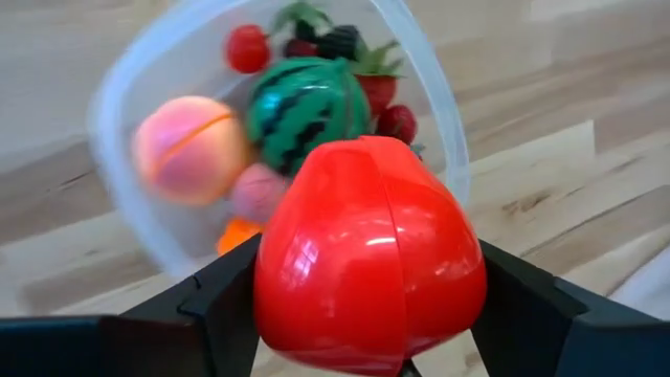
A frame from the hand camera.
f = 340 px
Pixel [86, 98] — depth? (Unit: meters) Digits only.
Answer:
0.18
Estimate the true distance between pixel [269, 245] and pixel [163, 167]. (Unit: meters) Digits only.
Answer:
0.10
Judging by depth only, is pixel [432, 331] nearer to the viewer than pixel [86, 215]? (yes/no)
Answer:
yes
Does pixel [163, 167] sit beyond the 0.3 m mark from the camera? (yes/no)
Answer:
no
